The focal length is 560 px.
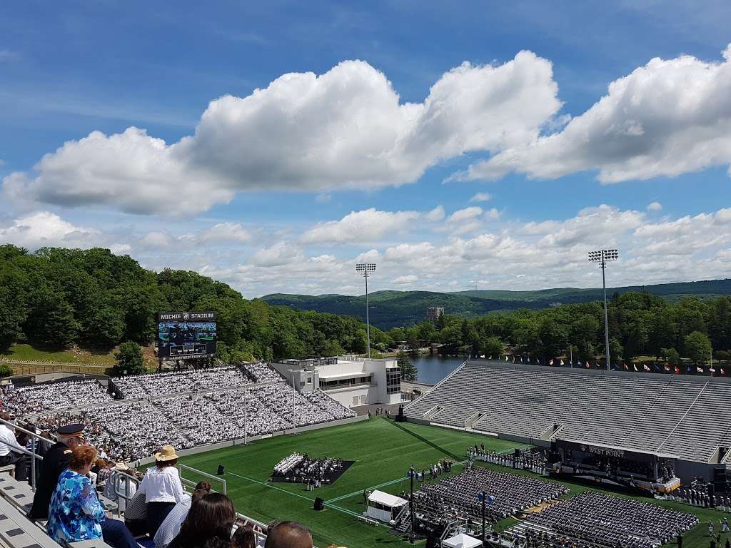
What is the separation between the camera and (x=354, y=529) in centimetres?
2397

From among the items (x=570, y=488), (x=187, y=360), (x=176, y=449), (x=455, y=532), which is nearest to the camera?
(x=455, y=532)

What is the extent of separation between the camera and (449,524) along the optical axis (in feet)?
74.1

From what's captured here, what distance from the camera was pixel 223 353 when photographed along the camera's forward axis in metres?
67.9

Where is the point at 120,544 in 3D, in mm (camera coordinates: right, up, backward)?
(-2504, -2759, -5746)

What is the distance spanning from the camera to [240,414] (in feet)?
141

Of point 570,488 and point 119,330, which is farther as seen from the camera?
point 119,330

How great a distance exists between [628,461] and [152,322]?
5844cm

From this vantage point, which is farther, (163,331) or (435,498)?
(163,331)

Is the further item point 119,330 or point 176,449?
point 119,330

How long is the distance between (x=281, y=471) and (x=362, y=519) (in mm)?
8021

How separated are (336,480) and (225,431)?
12272 millimetres

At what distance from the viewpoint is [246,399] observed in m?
46.0

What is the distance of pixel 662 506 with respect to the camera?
26.8 meters

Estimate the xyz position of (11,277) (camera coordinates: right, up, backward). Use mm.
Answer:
(-43730, -484, -69438)

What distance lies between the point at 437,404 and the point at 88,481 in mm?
46003

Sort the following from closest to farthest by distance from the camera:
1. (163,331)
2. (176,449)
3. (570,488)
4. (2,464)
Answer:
1. (2,464)
2. (570,488)
3. (176,449)
4. (163,331)

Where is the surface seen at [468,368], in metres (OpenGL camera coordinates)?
(10.02, -9.19, -54.66)

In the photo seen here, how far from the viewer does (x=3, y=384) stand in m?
40.6

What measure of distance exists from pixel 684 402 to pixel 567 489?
50.0ft

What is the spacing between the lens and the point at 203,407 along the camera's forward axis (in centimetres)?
4284

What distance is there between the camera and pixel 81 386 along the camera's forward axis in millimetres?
40906

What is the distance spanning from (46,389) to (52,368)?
19.7m
